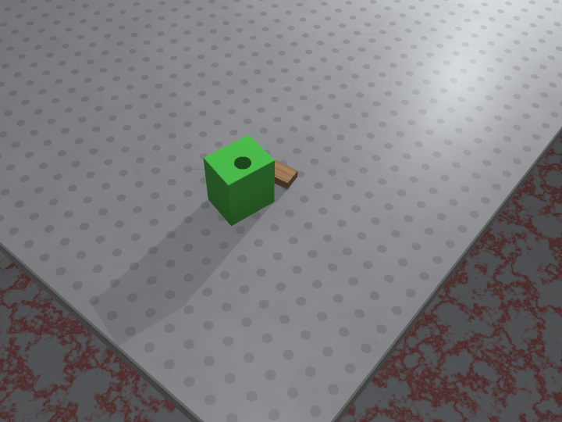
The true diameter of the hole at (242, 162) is 1.9cm.
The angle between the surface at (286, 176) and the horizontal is 1 degree.
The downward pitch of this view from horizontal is 52 degrees.
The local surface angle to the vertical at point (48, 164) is 90 degrees.
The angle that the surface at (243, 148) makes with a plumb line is 90 degrees.
